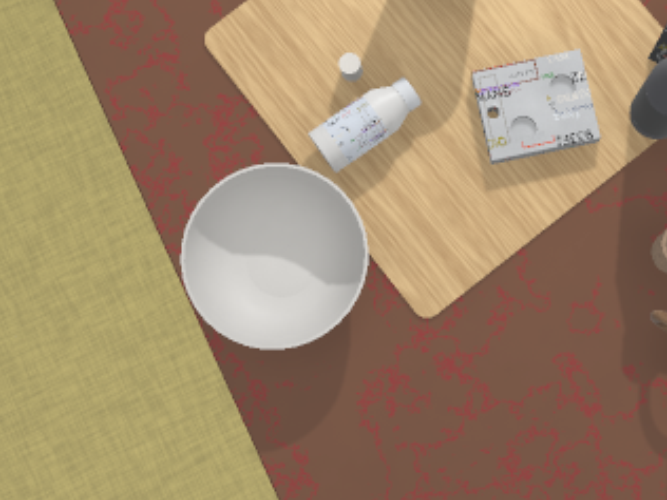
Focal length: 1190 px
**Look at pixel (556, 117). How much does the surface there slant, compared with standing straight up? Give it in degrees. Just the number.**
90

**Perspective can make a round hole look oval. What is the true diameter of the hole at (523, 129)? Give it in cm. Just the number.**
2.5

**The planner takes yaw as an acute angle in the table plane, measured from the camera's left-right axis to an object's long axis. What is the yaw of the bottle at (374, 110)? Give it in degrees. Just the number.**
35

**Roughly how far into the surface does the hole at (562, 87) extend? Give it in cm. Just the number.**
0.5

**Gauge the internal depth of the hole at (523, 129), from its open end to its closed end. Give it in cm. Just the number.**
0.5

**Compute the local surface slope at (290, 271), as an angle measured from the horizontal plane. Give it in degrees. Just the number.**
0

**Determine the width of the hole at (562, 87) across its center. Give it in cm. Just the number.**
2.4

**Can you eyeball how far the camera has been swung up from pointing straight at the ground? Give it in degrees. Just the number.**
9

